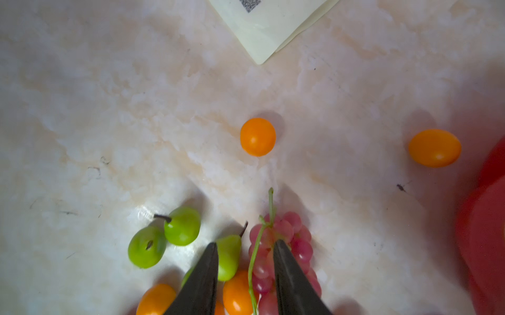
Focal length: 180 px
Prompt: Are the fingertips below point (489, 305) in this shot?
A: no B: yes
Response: A

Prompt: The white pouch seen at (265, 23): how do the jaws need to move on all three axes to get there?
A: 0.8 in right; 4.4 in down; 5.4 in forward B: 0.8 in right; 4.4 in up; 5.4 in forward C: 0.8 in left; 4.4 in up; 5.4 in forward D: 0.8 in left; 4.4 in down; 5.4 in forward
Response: B

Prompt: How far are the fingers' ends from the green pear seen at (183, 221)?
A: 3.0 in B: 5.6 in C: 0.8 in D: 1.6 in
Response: A

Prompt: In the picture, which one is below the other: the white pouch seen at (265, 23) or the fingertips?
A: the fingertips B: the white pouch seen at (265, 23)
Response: A

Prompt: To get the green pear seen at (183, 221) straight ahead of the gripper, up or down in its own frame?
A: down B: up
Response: A

